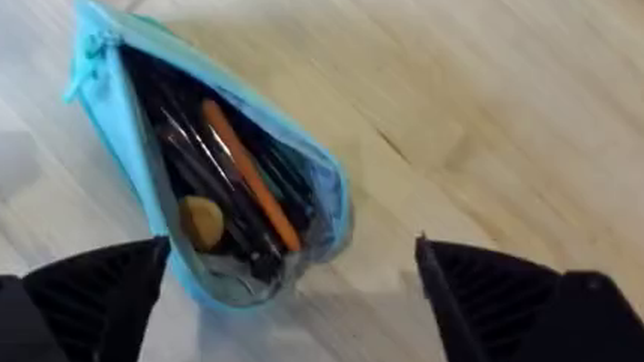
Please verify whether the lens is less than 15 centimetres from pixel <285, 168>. no
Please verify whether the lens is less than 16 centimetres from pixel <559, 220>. no
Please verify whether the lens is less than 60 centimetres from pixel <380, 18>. yes
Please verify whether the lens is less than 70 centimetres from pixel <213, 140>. yes
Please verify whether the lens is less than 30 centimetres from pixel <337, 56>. no
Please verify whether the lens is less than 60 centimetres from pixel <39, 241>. yes
